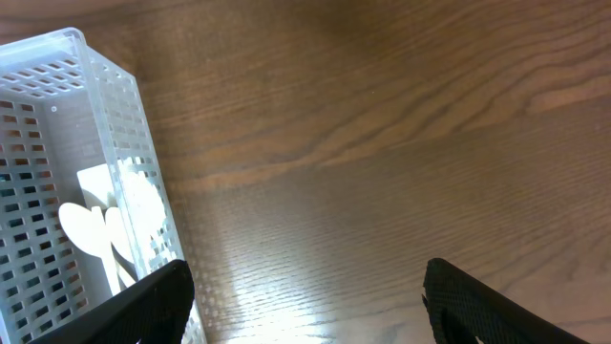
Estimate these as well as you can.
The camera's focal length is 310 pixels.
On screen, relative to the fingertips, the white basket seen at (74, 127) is higher.
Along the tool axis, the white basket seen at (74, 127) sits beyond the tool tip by 23.5 centimetres.
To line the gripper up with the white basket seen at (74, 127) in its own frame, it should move 23.8 centimetres left and 2.1 centimetres down.
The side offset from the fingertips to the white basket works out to 23.8 centimetres left.
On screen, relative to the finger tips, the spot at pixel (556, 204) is higher.
